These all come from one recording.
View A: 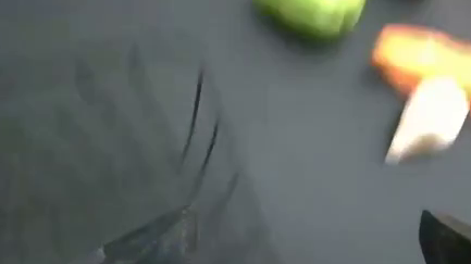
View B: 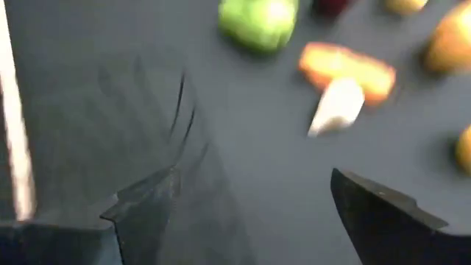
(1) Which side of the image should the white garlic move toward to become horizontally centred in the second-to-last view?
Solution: left
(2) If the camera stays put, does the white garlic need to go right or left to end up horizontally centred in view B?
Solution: left
